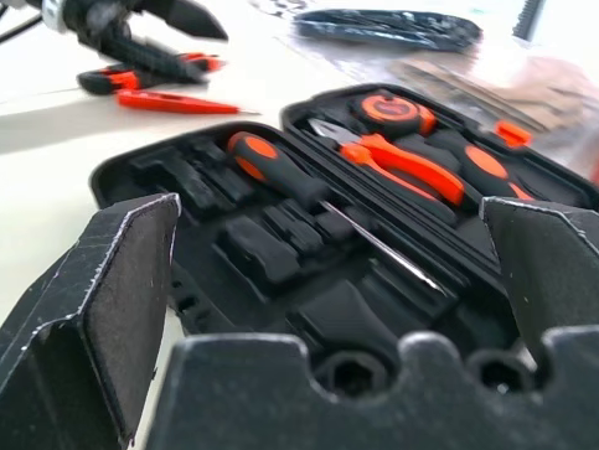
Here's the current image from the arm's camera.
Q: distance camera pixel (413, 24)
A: The camera is 57.7 cm from pixel (413, 24).
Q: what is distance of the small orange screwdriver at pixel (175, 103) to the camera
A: Around 41.9 cm.
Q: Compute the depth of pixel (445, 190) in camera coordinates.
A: 33.0 cm.
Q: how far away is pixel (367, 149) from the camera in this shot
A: Close to 35.9 cm.
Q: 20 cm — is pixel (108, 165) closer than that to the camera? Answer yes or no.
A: no
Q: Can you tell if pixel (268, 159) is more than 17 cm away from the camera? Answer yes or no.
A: yes
